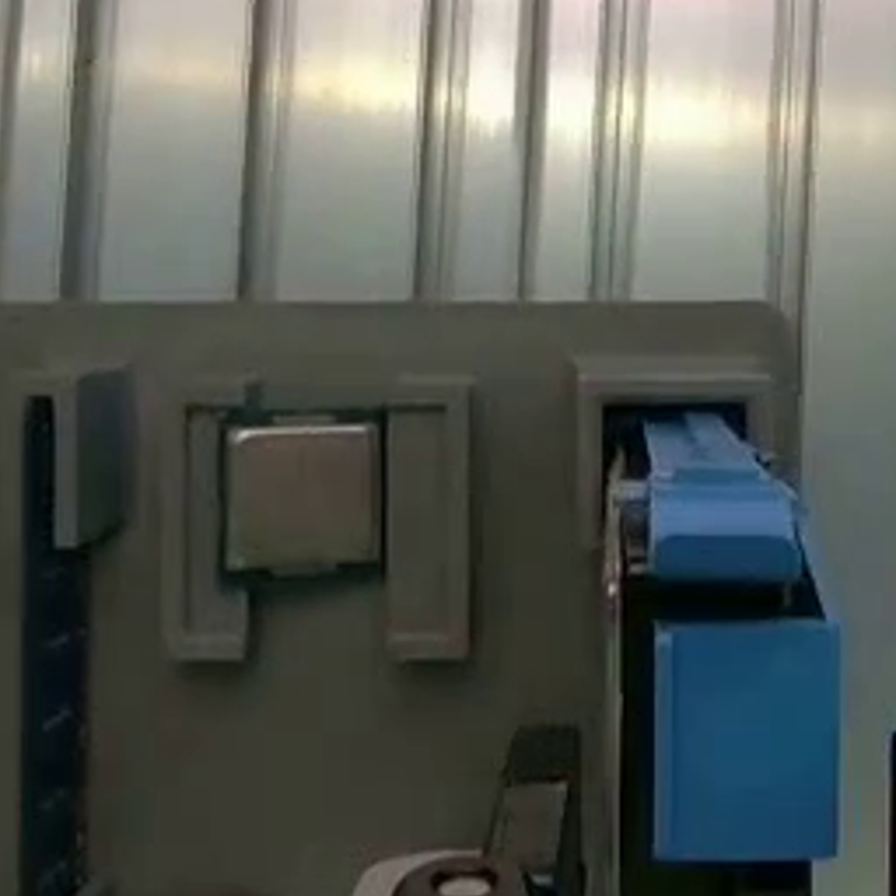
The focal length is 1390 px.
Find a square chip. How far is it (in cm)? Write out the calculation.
Pixel: (299, 498)
Opposite edges: (302, 418), (302, 575)
Apparent size = 575 - 418 = 157 px
Physical size ≈ 3.3 cm
Distance from the camera = focal length * physical size / apparent size = 1390 * 3.3 / 157 = 29.2 cm
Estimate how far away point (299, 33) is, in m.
0.314
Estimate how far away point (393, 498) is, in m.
0.297
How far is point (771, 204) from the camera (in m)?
0.317
